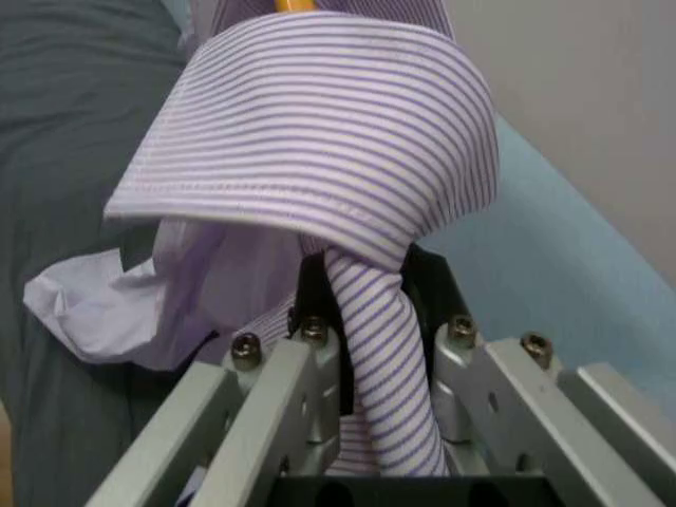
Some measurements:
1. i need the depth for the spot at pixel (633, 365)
about 45.2 cm
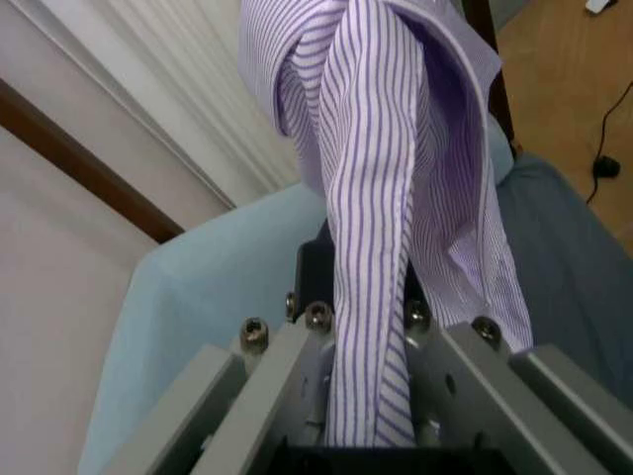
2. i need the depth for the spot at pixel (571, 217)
about 49.7 cm
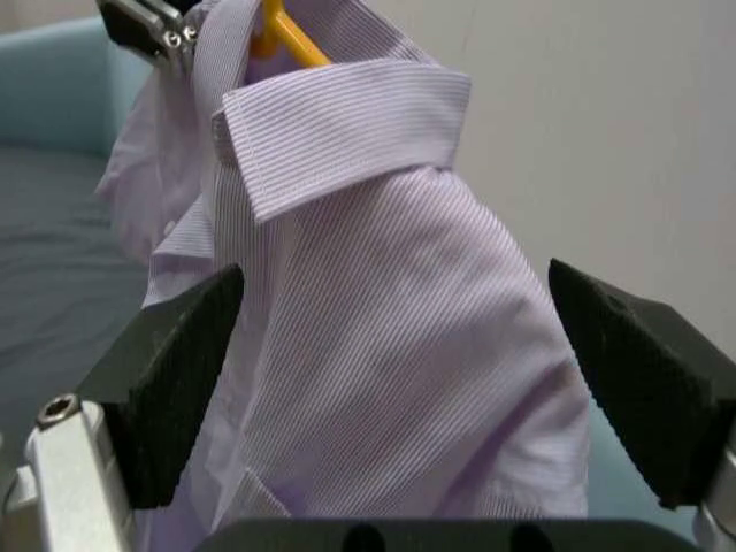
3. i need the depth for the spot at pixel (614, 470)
about 48.9 cm
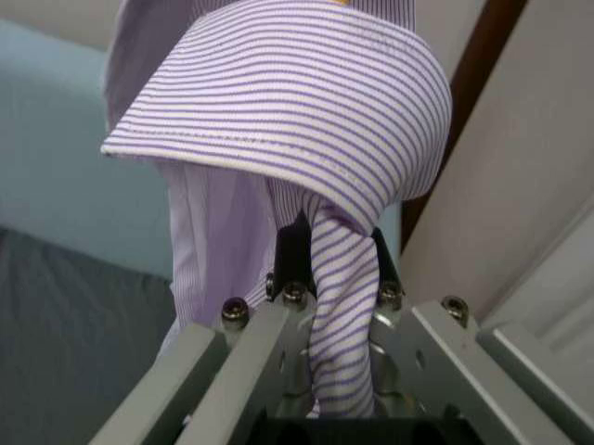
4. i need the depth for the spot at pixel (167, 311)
about 76.1 cm
